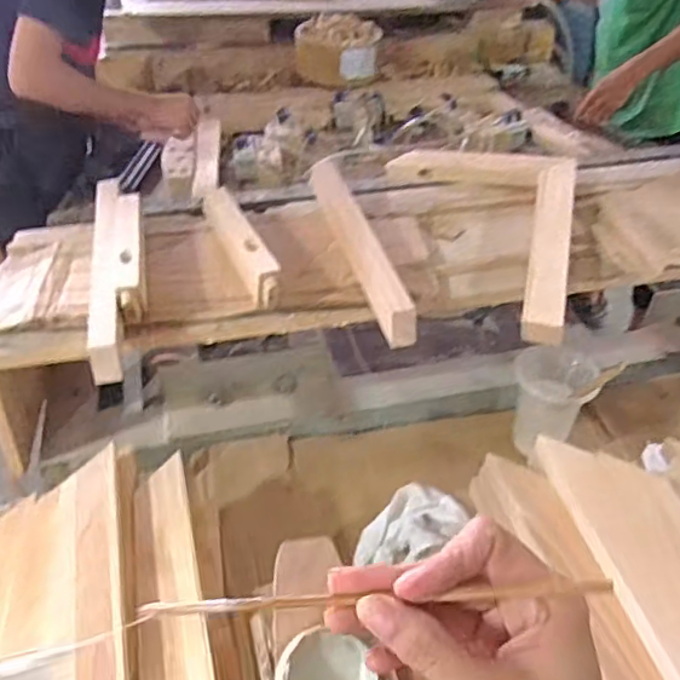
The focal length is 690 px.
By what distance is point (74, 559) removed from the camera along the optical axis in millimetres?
658

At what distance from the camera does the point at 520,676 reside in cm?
28.0

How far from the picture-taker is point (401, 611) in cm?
28.5

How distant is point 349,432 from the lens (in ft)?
3.333

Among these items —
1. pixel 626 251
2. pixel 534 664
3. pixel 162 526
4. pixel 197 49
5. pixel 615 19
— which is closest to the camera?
pixel 534 664

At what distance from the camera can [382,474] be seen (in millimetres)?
974

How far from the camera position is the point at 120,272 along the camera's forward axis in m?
0.806

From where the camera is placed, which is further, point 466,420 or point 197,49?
point 197,49

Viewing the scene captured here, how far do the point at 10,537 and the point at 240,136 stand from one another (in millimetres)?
983

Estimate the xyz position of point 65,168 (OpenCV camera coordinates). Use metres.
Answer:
(-0.536, -0.335, 1.356)

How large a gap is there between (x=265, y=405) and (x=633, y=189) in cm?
63.5

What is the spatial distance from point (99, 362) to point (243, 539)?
0.963 ft

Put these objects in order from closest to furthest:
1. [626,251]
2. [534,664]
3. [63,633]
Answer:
1. [534,664]
2. [63,633]
3. [626,251]

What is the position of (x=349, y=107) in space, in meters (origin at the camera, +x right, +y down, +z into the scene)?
(0.021, -0.532, 1.580)

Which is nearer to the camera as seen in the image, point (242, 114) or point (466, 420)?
point (466, 420)

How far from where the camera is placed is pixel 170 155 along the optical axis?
140.2 centimetres

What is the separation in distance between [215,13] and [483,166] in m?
0.991

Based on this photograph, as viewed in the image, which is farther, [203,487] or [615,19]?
[615,19]

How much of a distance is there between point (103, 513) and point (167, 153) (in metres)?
0.918

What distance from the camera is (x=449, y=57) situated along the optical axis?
1.828m

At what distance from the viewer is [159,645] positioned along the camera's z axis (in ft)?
2.027

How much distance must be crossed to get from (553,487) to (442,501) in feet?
0.601

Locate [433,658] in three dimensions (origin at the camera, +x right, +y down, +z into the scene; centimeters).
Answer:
(3.8, 12.9, 28.1)
